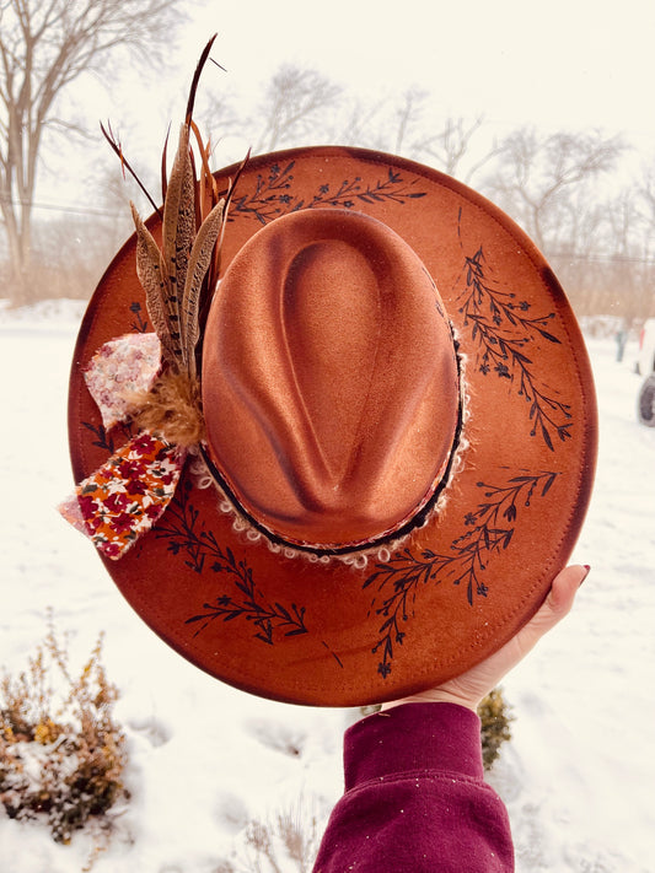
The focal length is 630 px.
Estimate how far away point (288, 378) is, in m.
0.365
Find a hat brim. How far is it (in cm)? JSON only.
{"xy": [482, 496], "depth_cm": 46.5}
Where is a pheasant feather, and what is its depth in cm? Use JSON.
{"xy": [180, 232], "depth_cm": 41.8}
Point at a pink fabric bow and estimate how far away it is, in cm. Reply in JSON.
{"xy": [133, 463], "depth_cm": 44.9}
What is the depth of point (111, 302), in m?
0.502
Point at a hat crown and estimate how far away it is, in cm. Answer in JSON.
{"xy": [328, 382], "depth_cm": 36.0}
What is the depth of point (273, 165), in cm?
51.8
